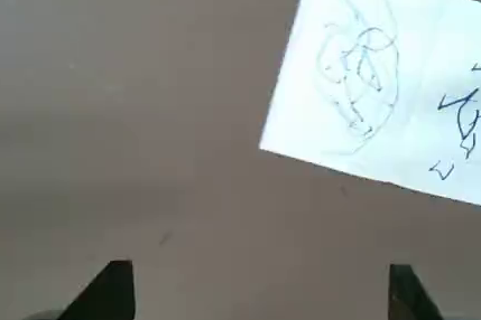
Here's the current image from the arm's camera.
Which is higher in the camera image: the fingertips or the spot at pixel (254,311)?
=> The fingertips are higher in the camera image.
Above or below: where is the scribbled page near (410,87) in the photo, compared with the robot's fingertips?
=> The scribbled page near (410,87) appears above the robot's fingertips in the photo.
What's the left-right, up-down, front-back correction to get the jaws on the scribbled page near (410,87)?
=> 132 millimetres right, 55 millimetres up and 307 millimetres forward in the hand's frame.
